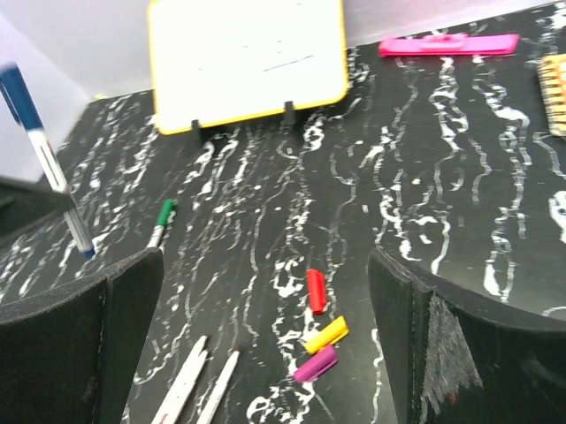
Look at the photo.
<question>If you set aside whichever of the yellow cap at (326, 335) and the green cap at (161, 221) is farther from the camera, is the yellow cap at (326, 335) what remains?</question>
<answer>Yes.</answer>
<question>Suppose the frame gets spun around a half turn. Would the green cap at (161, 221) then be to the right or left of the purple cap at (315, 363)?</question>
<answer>Right.</answer>
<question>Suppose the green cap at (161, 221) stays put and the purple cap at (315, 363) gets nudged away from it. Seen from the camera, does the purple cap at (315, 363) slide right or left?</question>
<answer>Right.</answer>
